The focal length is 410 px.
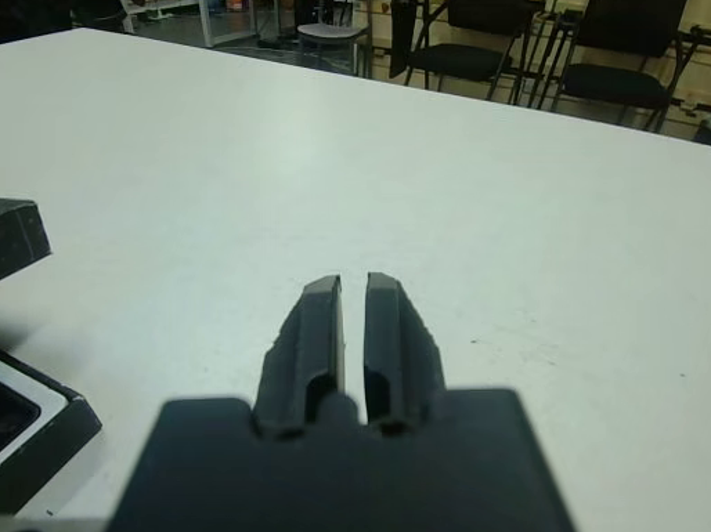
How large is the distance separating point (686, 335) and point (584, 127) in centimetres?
32.0

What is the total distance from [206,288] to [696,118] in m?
2.866

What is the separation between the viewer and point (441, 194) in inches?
13.14

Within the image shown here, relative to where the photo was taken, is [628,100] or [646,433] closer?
[646,433]

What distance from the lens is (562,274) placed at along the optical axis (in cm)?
25.9

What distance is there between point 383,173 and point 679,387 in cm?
25.3

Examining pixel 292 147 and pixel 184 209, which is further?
pixel 292 147

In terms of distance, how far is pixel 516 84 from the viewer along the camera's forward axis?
240.8cm

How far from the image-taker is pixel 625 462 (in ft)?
0.528

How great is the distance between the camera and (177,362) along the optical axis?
7.52 inches

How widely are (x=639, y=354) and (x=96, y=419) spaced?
0.835 feet

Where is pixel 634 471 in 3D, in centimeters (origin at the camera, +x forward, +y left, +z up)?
(15.8, -11.2, -8.2)

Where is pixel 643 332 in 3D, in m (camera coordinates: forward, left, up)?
(0.222, -0.157, -0.036)

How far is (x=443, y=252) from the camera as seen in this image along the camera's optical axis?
0.272 meters

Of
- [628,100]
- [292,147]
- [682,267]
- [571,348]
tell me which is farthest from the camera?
[628,100]

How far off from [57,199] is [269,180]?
0.154 meters

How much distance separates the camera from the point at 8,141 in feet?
1.248

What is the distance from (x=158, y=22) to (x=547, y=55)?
394.2cm

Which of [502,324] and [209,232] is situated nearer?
[502,324]

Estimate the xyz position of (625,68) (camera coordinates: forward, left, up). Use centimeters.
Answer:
(222.2, -140.8, 102.7)

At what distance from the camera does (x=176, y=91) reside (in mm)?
506

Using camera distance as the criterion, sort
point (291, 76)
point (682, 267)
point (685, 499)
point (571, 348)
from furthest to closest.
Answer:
point (291, 76) → point (682, 267) → point (571, 348) → point (685, 499)

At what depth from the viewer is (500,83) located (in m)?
2.438
